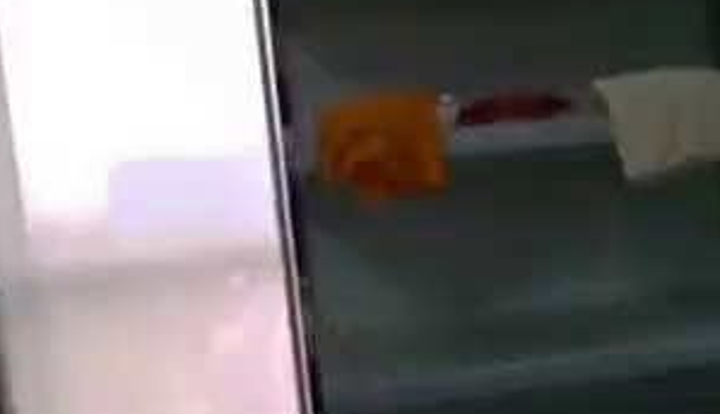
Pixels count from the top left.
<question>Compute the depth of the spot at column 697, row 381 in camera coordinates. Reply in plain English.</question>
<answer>Somewhere near 1.60 m.</answer>
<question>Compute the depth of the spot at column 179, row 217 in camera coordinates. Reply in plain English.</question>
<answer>Somewhere near 1.72 m.</answer>
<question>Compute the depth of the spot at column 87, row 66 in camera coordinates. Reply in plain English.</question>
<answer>Somewhere near 1.71 m.</answer>
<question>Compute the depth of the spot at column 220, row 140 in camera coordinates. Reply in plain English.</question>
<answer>Somewhere near 1.72 m.</answer>
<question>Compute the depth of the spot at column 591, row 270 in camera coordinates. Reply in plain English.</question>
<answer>Somewhere near 1.60 m.</answer>
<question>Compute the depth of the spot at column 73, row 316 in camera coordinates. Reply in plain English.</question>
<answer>Somewhere near 1.71 m.</answer>
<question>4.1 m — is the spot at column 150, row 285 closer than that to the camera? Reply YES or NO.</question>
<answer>YES.</answer>
